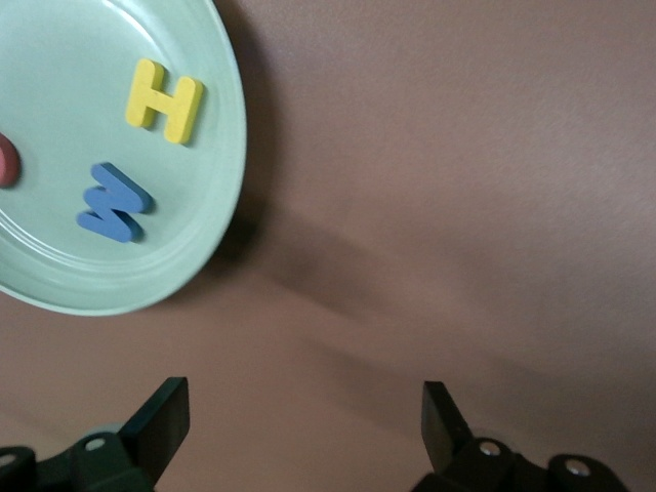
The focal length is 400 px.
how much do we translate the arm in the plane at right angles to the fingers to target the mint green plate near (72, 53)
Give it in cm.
left 11.6 cm; up 15.5 cm
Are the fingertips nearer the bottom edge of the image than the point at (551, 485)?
no
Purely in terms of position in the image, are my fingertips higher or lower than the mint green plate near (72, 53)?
lower
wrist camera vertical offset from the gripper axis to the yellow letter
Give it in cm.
up 13.1 cm
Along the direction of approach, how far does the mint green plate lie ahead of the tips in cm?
4.2 cm
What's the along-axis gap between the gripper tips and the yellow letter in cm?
3.3 cm
